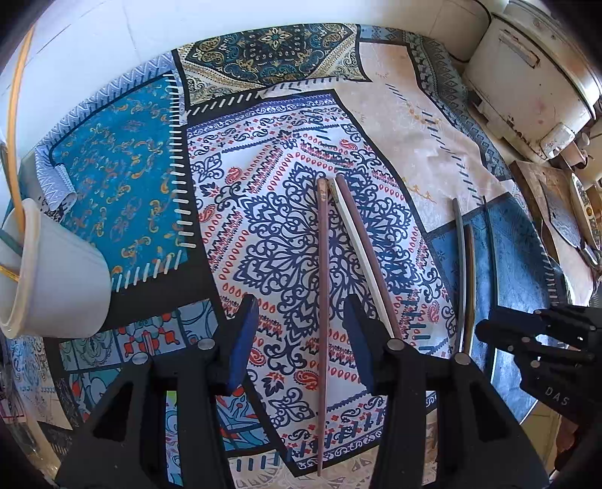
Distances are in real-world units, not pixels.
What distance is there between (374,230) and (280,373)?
0.417ft

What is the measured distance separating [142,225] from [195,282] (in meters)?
0.073

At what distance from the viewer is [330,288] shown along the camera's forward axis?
0.520ft

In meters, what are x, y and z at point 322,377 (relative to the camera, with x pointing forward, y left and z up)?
(0.135, -0.014, -0.091)

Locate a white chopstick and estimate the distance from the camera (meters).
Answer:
(358, 248), 0.166 meters

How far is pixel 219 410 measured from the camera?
12.1 centimetres

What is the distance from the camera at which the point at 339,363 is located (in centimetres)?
14.1

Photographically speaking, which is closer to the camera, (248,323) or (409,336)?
(248,323)

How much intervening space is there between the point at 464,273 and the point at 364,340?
0.146 m

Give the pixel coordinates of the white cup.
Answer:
(57,278)

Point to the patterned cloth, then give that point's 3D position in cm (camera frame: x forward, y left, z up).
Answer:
(286, 211), at (17.5, 1.2, 2.4)

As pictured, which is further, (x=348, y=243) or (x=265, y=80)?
(x=265, y=80)

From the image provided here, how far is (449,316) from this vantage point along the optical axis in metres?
0.157

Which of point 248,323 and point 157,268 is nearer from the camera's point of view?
point 248,323

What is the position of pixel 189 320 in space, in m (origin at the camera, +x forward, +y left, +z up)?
(0.141, 0.078, -0.054)

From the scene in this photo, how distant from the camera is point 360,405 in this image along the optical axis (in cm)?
13.1

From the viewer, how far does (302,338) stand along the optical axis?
0.145 metres

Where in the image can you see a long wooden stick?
(13, 112)

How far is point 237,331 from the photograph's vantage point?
8.6cm

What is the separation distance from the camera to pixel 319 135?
0.205 meters

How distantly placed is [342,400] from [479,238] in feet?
0.653

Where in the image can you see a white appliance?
(527,75)

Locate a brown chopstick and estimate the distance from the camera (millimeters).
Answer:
[322,286], 155 millimeters
